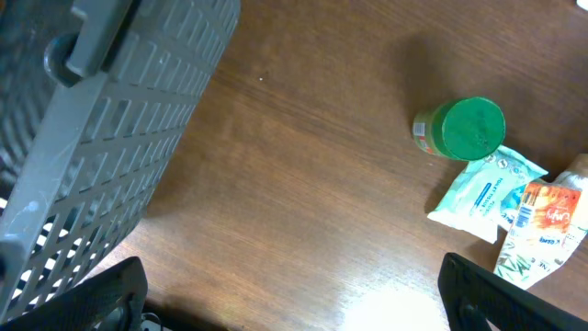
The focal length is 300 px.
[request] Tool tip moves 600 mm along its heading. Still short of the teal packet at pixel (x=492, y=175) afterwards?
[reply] no
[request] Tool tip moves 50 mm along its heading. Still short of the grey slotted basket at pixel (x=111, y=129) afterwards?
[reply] yes
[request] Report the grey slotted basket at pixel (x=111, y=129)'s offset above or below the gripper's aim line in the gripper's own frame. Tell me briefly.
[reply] Around 15 mm up, I think.
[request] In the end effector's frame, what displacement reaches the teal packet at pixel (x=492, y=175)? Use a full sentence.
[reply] It's 232 mm to the right, 90 mm down and 237 mm forward in the gripper's frame.
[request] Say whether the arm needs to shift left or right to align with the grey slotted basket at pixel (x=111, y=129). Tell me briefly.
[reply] That's left.
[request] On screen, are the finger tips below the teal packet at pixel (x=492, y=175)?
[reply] Yes.
